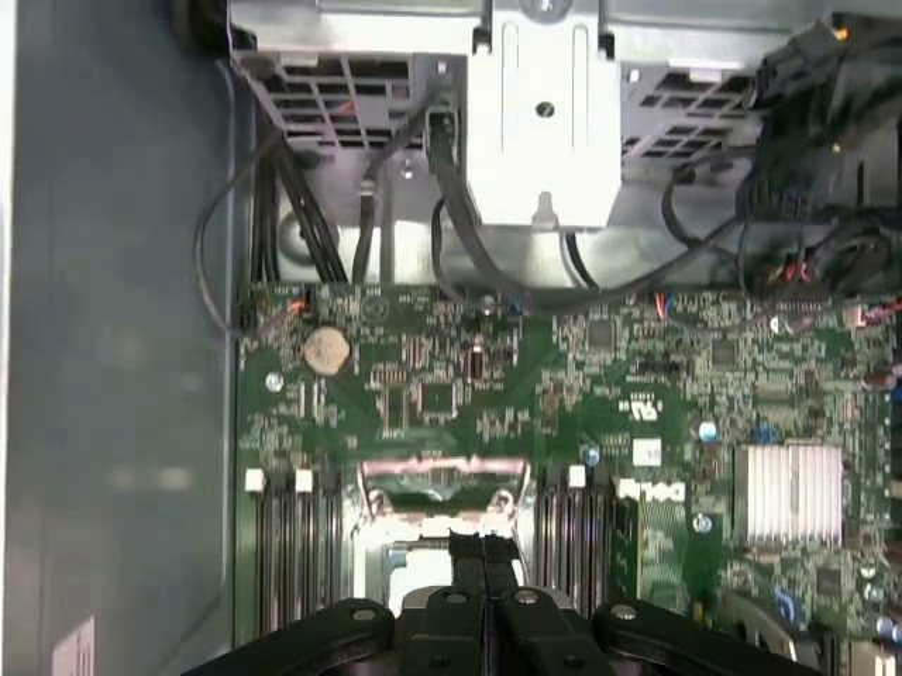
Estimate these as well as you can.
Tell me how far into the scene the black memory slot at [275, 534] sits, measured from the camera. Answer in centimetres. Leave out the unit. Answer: 24.6
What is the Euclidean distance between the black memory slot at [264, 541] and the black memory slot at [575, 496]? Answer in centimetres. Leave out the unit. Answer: 13.9
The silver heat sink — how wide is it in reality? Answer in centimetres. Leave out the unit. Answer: 4.8
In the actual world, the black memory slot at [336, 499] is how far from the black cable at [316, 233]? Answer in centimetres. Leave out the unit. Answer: 12.2
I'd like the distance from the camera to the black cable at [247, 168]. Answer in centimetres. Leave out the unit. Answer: 22.8
